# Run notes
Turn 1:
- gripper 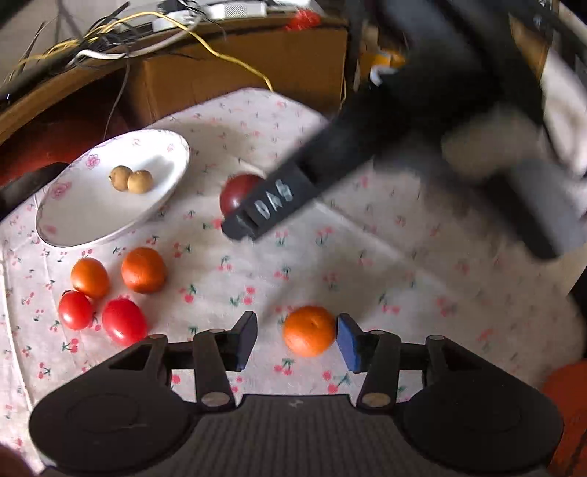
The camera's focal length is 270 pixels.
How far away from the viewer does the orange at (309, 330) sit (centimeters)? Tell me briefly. Its depth is about 14.3 cm.
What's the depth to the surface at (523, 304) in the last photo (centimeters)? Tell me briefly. Its depth is about 17.5 cm.
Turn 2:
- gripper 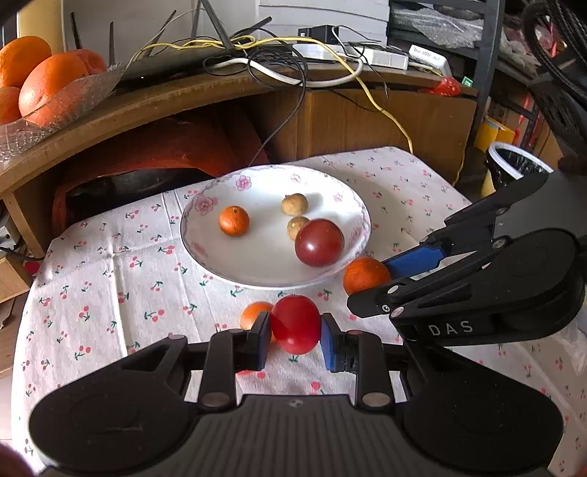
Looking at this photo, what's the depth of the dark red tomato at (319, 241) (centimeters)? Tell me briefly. Depth: 22.0 cm.
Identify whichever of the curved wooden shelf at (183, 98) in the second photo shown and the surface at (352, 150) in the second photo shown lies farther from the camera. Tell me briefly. I think the surface at (352, 150) in the second photo shown.
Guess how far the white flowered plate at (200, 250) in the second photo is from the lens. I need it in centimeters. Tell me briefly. Around 23.6 cm.
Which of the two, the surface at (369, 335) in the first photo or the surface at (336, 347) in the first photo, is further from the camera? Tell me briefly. I think the surface at (336, 347) in the first photo.
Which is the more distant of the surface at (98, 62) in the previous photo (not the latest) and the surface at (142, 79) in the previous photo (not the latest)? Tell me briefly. The surface at (142, 79) in the previous photo (not the latest) is the more distant one.
